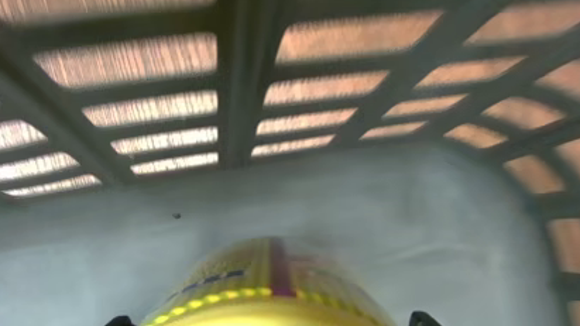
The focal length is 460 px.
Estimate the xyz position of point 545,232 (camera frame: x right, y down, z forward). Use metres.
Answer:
(0.087, 0.024, 0.157)

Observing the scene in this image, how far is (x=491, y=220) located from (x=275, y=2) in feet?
0.43

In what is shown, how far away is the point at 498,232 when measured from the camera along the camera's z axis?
6.43 inches

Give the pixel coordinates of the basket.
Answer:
[247,35]

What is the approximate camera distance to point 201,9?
61mm

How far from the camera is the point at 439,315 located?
170 mm

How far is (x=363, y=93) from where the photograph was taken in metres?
0.11

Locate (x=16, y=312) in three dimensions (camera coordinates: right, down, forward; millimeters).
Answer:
(-91, 50, 146)

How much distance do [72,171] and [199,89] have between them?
55 mm

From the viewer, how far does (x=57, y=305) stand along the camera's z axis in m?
0.15

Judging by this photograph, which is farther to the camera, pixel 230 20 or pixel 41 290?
pixel 41 290

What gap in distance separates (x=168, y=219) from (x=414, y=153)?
9.0 centimetres

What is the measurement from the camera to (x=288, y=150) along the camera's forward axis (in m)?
0.15

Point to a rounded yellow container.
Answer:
(261,295)

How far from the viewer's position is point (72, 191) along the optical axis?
0.14m

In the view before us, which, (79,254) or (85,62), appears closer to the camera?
(85,62)

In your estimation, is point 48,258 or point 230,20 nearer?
point 230,20

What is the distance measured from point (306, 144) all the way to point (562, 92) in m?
0.07

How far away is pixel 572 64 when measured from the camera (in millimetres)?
100
